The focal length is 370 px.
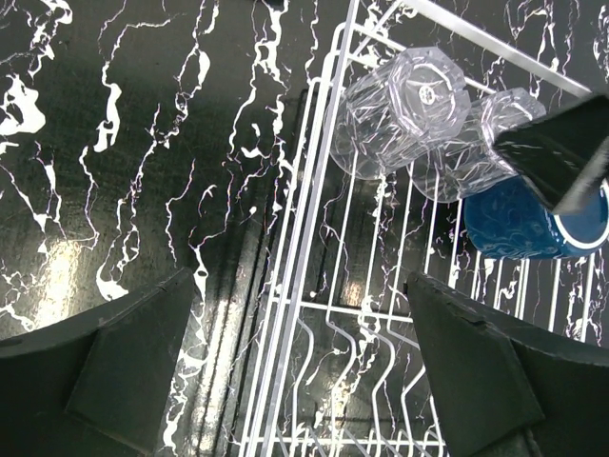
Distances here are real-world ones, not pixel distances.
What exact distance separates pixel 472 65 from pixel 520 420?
42.0 centimetres

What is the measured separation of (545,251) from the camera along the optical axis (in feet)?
1.004

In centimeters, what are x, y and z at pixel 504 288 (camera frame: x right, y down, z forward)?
(22.3, 6.3, 41.3)

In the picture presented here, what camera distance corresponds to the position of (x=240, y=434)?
300mm

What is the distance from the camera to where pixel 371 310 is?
34.9 centimetres

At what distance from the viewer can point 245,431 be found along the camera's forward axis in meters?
0.281

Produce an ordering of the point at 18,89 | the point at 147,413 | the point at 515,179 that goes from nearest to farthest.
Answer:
the point at 147,413 < the point at 18,89 < the point at 515,179

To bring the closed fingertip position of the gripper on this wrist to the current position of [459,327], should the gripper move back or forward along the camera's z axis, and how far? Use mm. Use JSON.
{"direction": "back", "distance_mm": 47}

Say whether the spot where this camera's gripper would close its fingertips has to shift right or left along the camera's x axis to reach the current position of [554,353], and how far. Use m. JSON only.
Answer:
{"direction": "right", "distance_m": 0.050}

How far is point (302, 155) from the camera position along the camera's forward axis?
32.7 cm

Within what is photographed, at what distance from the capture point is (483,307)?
4.10 inches

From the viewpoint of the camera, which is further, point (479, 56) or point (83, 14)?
point (479, 56)

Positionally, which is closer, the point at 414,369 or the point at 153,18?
the point at 153,18

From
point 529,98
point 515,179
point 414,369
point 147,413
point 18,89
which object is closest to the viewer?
point 147,413

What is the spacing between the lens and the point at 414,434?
14.28 inches

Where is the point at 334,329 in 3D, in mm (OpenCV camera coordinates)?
(26, 88, 334)

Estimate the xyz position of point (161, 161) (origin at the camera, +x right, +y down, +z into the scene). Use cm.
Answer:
(-11.1, -5.4, 28.4)

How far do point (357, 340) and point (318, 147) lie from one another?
18.0 cm

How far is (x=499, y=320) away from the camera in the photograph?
9.5 cm

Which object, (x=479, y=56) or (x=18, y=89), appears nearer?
(x=18, y=89)

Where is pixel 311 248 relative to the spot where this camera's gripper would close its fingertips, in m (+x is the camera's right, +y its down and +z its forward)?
(0.007, -0.004, 0.178)

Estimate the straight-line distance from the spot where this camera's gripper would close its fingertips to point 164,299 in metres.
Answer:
0.054

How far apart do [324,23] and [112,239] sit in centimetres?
26.2

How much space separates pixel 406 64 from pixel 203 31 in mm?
167

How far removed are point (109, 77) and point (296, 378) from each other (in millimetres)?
281

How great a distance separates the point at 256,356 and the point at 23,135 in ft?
0.770

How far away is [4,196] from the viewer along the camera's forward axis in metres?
0.247
